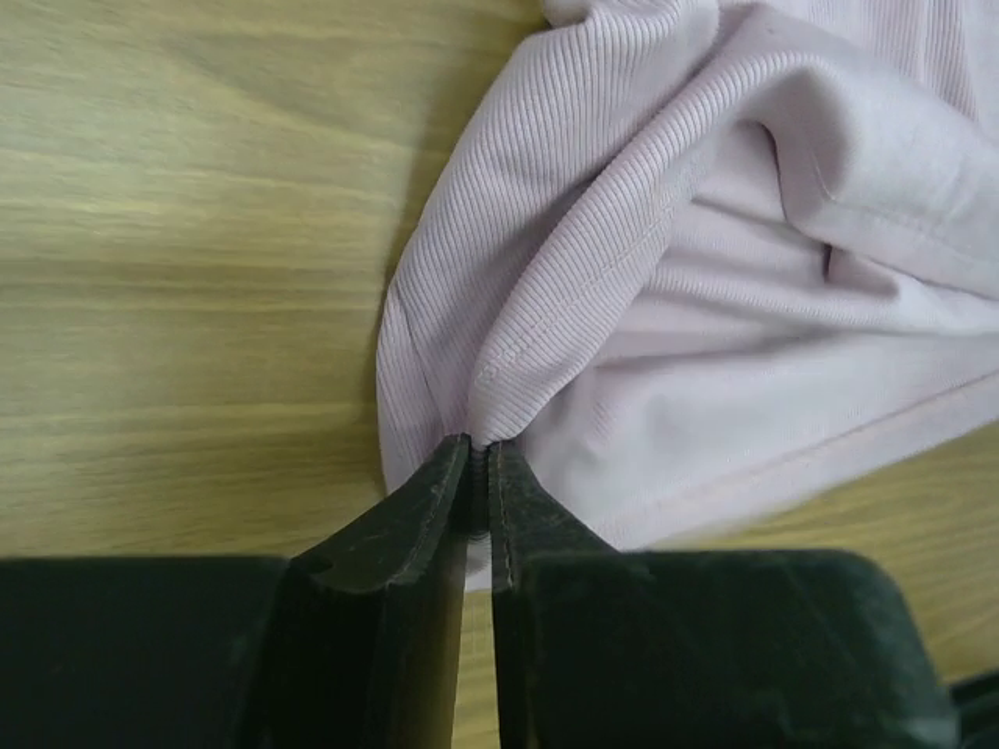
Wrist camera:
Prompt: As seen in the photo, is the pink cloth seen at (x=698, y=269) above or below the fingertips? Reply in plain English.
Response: The pink cloth seen at (x=698, y=269) appears above the fingertips in the photo.

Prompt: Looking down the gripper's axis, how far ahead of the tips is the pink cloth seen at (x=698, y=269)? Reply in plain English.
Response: 5.1cm or so.

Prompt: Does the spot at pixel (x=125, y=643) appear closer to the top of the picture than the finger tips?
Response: No.

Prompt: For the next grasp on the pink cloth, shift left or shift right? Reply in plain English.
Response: Right for the pink cloth.

